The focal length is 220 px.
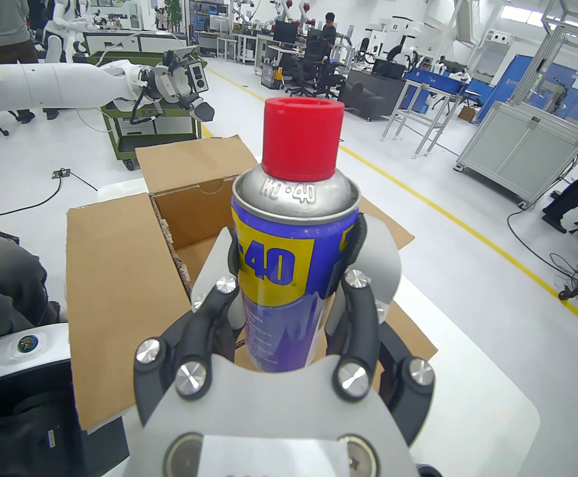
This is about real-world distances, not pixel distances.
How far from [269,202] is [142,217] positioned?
318mm

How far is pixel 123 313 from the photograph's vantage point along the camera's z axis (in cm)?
22.7

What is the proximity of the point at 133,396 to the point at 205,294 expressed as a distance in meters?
0.178

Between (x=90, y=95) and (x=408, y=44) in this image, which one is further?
(x=408, y=44)

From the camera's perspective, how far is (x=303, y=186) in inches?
3.40

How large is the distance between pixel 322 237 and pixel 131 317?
0.792 ft

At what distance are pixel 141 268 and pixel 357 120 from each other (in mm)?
4050

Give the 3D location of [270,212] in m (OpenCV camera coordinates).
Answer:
(-0.005, -0.007, 0.085)

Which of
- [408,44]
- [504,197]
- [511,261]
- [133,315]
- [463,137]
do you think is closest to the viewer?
[133,315]

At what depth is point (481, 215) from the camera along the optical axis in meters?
2.006

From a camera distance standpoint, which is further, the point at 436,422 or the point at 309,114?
the point at 436,422

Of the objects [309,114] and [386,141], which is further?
[386,141]

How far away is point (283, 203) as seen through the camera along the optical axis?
8.4cm

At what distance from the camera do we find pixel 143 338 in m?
0.215

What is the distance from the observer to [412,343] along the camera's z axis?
0.808 feet

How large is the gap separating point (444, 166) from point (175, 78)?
10.892 feet

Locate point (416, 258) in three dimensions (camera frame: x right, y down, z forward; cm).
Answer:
(95.7, 19.7, 149.2)

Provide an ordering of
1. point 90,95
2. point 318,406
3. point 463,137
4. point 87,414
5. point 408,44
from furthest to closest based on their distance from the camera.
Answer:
point 463,137
point 408,44
point 90,95
point 87,414
point 318,406

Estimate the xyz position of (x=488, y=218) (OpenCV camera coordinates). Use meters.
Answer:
(2.048, -0.119, 1.991)

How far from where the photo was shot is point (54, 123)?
6.764 ft

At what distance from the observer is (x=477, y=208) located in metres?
2.089

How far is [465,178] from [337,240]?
3417 millimetres

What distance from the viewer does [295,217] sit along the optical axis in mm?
83
